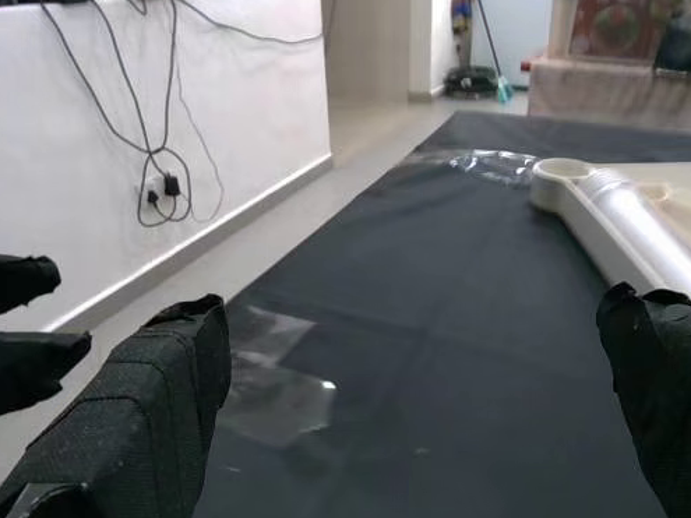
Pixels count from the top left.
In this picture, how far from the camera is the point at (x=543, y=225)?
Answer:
51.6 centimeters
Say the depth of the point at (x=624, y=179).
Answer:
48.8 centimeters
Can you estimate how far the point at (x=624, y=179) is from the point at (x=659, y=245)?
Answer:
12.0 centimeters
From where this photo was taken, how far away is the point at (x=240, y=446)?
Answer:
29.7 centimeters
